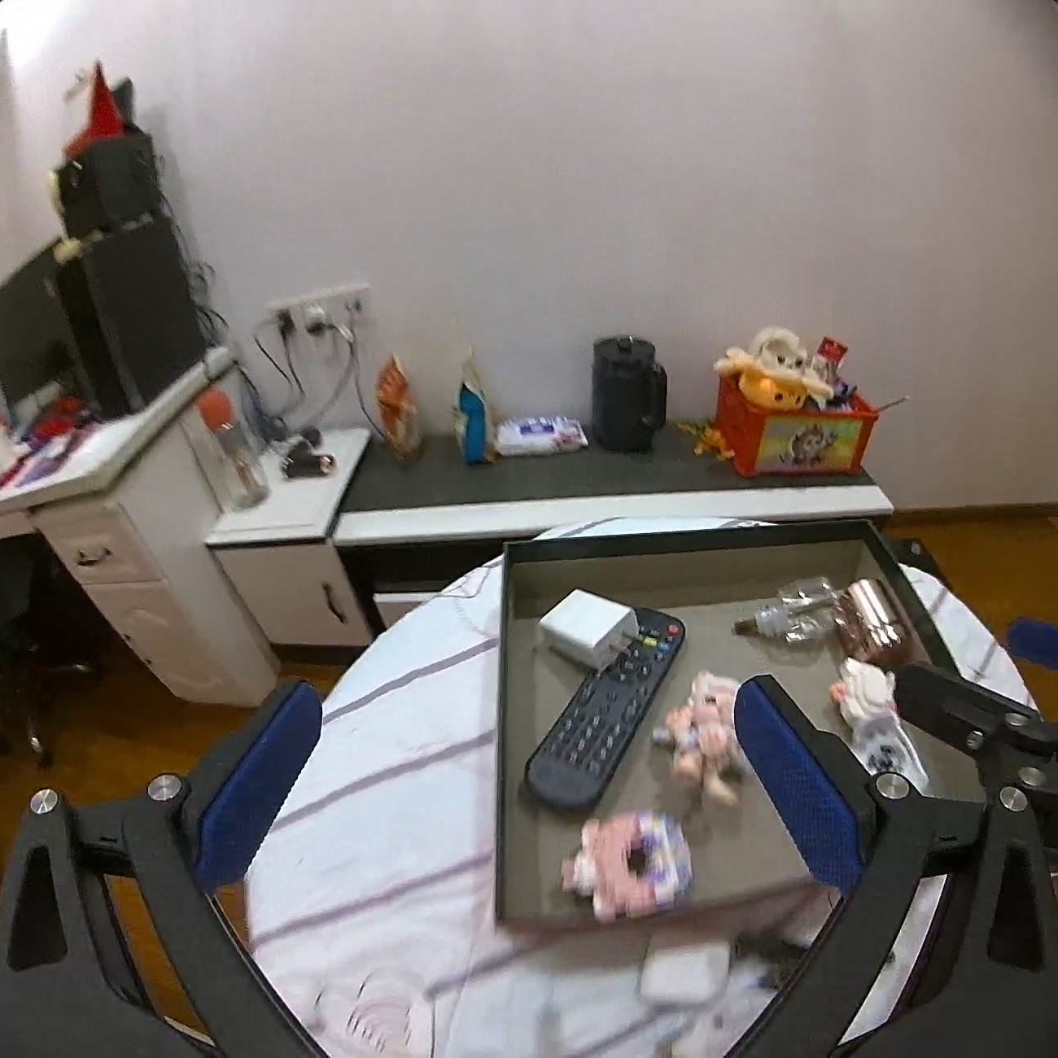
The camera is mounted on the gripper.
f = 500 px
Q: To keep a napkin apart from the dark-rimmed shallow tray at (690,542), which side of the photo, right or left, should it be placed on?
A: left
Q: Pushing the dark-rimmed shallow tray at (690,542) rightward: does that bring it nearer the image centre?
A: no
